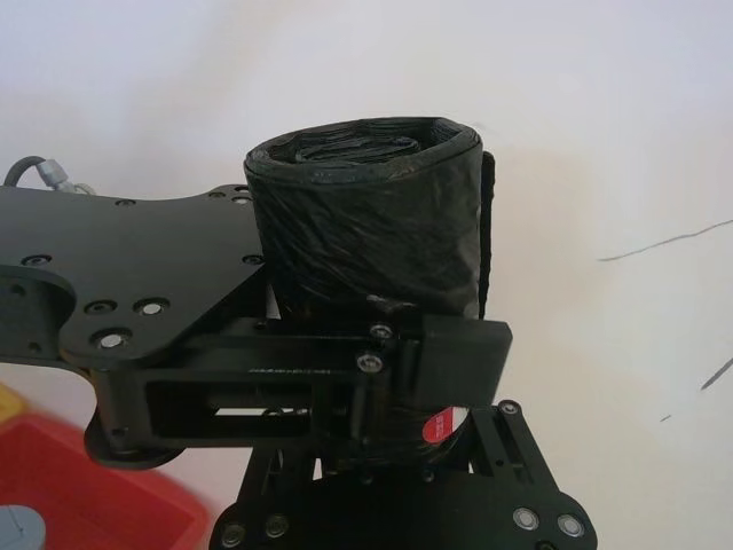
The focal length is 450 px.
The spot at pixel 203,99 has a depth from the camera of 24 centimeters.
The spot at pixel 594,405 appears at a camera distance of 22 centimeters.
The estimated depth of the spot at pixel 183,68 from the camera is 24 centimeters.
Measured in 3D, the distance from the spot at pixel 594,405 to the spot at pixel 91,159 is 32 centimeters.
